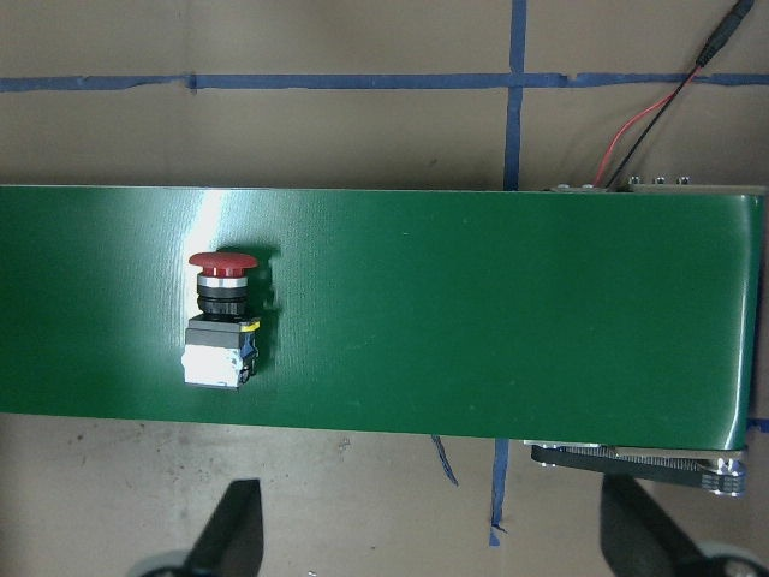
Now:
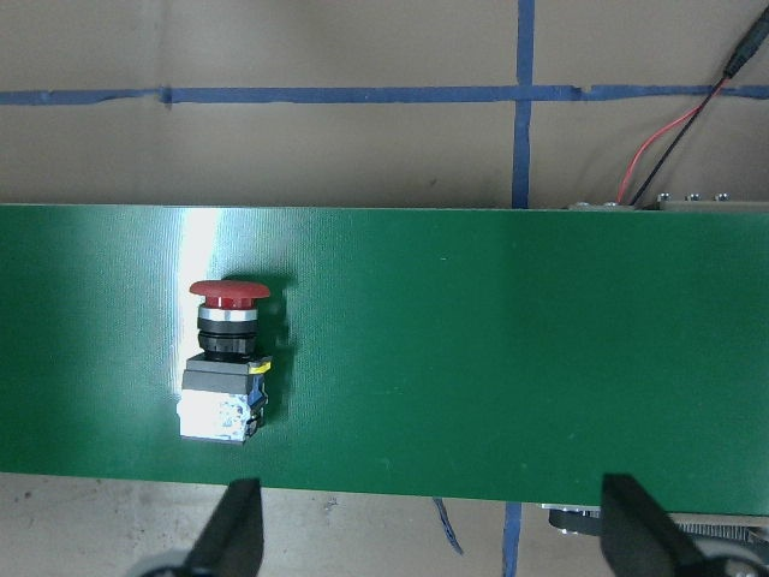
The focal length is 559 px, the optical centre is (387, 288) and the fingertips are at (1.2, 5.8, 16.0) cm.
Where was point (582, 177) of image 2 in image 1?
[567, 157]
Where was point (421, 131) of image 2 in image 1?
[422, 115]
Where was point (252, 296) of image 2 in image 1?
[242, 266]
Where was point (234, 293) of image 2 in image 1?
[227, 264]
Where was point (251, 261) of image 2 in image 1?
[241, 235]
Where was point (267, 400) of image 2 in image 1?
[257, 354]
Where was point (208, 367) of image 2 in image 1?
[206, 326]
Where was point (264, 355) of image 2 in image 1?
[254, 315]
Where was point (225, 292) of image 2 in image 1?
[219, 263]
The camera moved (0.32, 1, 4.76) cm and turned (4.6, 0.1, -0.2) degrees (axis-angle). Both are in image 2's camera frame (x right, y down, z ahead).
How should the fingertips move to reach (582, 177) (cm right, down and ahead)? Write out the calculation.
Match in image 1: (567, 157)
Lens distortion: small
With the camera's turn undone = (567, 157) rotated by (-4.6, -0.1, 0.2) degrees = (564, 204)
Shift in y = 204 - 177 = 27 px
Pixels from centre = 204 - 288 = -84 px
Depth = (focal length * move down - pixels from centre * move ahead) / shift = (559 * 1 - (-84) * 4.76) / 27 = (559 - (-399.84)) / 27 = 958.84 / 27 = 35.5 cm
Right of the camera = (x - centre x) * depth / focal length = (582 - 387) * 35.5 / 559 = 12.4 cm
Down from the camera = (y - centre y) * depth / focal length = (177 - 288) * 35.5 / 559 = -7.0 cm
From the fingertips = (right, down, depth) - fingertips = (12.4, -7.0, 35.5) - (1.2, 5.8, 16.0) = (11.2, -12.8, 19.5) cm
Between the fingers? no
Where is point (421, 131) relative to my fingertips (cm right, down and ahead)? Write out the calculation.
Match in image 1: (422, 115)
Lens distortion: small
With the camera's turn undone = (422, 115) rotated by (-4.6, -0.1, 0.2) degrees = (421, 163)
Shift in y = 163 - 131 = 32 px
Pixels from centre = 163 - 288 = -125 px
Depth = (focal length * move down - pixels from centre * move ahead) / shift = (559 * 1 - (-125) * 4.76) / 32 = (559 - (-595)) / 32 = 1154 / 32 = 36.1 cm
Right of the camera = (x - centre x) * depth / focal length = (421 - 387) * 36.1 / 559 = 2.2 cm
Down from the camera = (y - centre y) * depth / focal length = (131 - 288) * 36.1 / 559 = -10.1 cm
From the fingertips = (right, down, depth) - fingertips = (2.2, -10.1, 36.1) - (1.2, 5.8, 16.0) = (1.0, -15.9, 20.1) cm
Between the fingers? no
